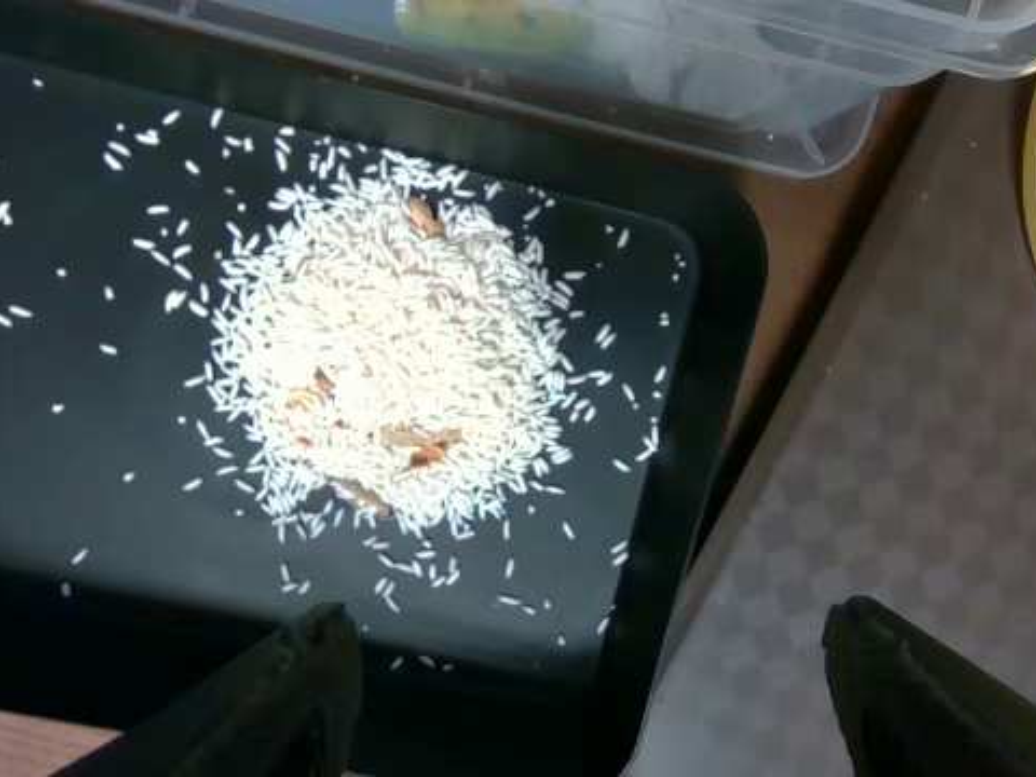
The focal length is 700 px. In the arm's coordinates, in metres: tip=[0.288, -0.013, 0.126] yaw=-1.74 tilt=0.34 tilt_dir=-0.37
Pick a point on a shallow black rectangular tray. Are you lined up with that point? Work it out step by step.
Shallow black rectangular tray: at (87, 657)
Spot straight below the gripper: (556, 442)
Gap right in the image ~ -0.150 m
Gap up in the image ~ -0.068 m
Image right, in the arm's axes = (cos(yaw), sin(yaw)) = (cos(-1.74), sin(-1.74)) = (-0.168, -0.986)
Image up, in the arm's axes = (-sin(yaw), cos(yaw)) = (0.986, -0.168)
Move = gap right * image right + gap up * image up = -0.150 * (-0.168, -0.986) + (-0.068) * (0.986, -0.168) = (-0.042, 0.159) m
New position = tip + move = (0.288, -0.013) + (-0.042, 0.159) = (0.246, 0.146) m
Distance to move = sqrt((-0.042)**2 + 0.159**2) = 0.164 m
Lined up (within 0.02 m)? 0.164 >= 0.02, so no
